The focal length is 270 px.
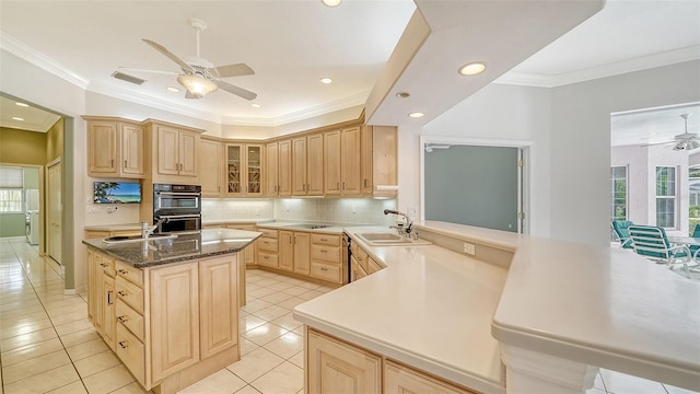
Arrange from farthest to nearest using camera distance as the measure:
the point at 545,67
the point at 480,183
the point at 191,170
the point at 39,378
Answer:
the point at 480,183, the point at 191,170, the point at 545,67, the point at 39,378

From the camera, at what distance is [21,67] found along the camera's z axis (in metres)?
3.00

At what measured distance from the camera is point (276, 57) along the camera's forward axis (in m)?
3.09

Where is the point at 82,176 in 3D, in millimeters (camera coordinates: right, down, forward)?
(-3789, -287, 3758)

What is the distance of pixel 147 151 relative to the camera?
4043 millimetres

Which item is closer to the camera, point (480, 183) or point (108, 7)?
point (108, 7)

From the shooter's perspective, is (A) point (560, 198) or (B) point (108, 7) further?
(A) point (560, 198)

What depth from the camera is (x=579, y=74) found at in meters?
3.34

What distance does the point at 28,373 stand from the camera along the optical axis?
2.01m

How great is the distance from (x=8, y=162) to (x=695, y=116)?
12217 mm

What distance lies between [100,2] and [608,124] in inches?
214

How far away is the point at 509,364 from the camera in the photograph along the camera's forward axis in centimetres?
59

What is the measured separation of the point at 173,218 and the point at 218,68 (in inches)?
109

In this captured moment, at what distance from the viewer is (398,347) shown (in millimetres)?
798

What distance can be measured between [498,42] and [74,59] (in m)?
4.55

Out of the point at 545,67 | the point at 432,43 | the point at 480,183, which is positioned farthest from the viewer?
the point at 480,183

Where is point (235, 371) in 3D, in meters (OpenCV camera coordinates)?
(-0.89, 1.35, 2.05)

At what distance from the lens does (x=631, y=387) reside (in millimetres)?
1896

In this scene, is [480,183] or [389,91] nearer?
[389,91]

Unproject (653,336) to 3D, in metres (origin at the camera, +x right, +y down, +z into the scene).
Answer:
(0.58, 0.27, 0.51)

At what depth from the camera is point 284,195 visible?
4.85 m

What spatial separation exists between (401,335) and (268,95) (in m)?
4.24

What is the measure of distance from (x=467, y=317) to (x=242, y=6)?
278 cm
